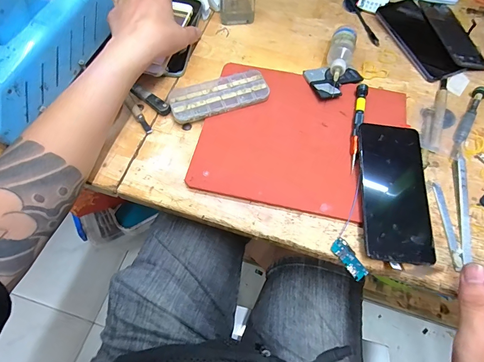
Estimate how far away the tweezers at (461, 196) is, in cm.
35.6
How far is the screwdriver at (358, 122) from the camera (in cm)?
39.1
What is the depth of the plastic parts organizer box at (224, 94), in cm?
41.0
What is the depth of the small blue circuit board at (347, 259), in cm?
33.0
